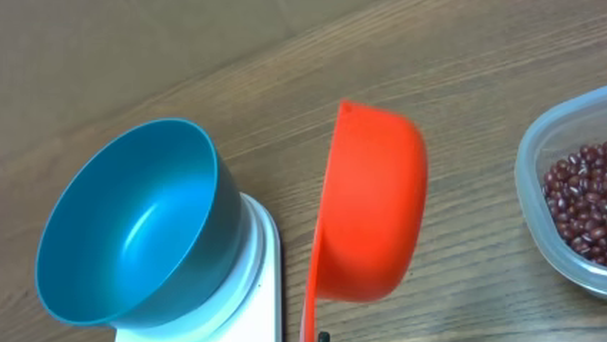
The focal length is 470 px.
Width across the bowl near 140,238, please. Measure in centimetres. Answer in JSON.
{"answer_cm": 16.5}
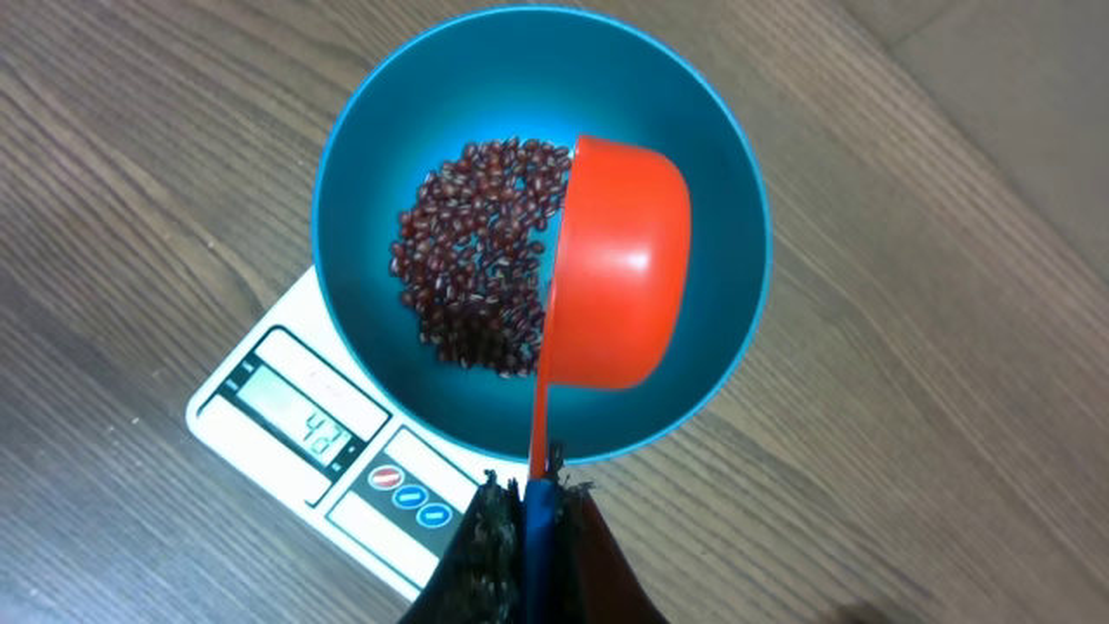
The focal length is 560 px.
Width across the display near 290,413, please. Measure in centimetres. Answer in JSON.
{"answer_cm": 1.9}
